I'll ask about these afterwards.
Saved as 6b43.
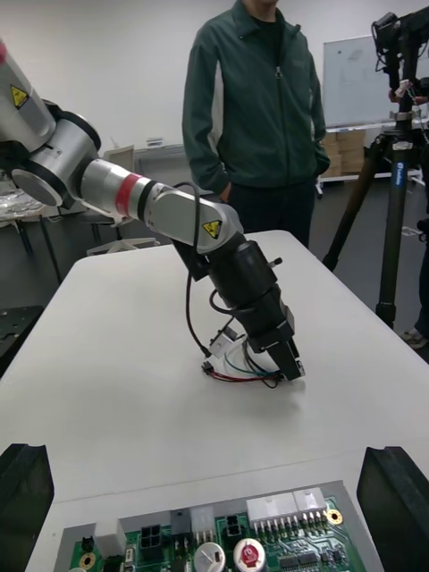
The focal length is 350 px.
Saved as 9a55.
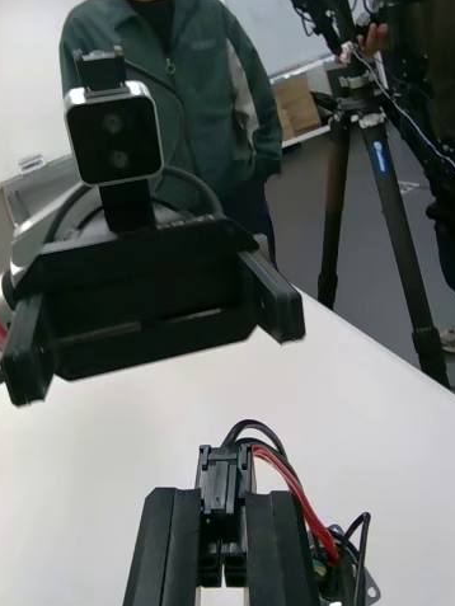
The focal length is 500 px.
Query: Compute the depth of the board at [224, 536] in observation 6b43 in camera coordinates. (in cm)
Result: 21.4 cm.
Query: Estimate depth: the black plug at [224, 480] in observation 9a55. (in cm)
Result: 9.8 cm.
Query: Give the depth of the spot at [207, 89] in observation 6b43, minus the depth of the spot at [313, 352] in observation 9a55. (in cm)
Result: 28.2 cm.
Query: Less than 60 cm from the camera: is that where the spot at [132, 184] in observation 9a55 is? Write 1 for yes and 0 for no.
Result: 1
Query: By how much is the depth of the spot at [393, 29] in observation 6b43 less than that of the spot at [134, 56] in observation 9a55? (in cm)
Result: 16.8 cm.
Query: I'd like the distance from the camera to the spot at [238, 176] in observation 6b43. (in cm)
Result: 120.8 cm.
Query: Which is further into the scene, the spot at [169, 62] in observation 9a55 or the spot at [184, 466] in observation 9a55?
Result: The spot at [169, 62] in observation 9a55.
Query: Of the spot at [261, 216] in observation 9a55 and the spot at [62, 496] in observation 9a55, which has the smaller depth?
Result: The spot at [62, 496] in observation 9a55.
